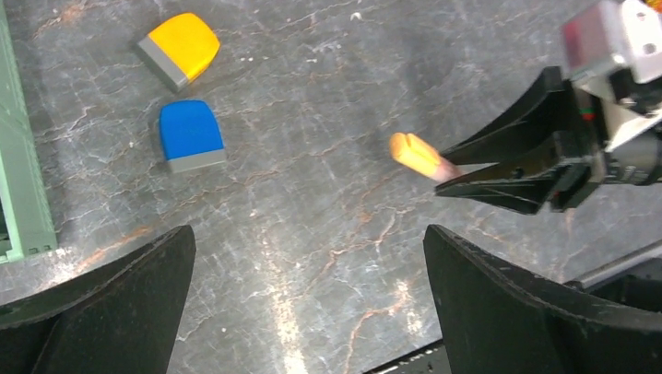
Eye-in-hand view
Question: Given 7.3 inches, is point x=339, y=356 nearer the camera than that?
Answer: no

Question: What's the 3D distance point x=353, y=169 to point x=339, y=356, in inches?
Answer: It comes to 6.5 inches.

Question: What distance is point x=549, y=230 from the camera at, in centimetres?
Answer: Depth: 48.9 centimetres.

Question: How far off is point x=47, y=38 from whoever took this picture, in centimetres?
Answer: About 27.1 centimetres from the camera.

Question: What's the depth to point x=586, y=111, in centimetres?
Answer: Around 25.0 centimetres.

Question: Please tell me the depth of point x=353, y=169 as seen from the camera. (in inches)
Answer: 14.7 inches or so.

